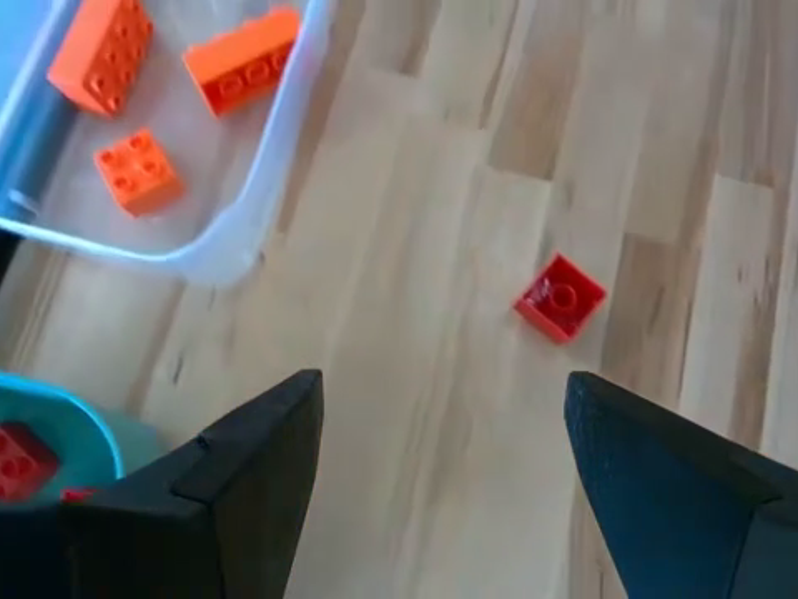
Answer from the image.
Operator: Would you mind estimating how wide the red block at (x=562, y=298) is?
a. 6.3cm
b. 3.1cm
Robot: b.
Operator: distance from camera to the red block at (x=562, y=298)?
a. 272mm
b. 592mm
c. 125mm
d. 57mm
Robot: a.
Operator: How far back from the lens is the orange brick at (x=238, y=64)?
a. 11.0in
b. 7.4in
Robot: a.
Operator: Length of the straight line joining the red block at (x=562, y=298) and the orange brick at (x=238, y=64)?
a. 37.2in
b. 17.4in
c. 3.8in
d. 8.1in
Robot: d.
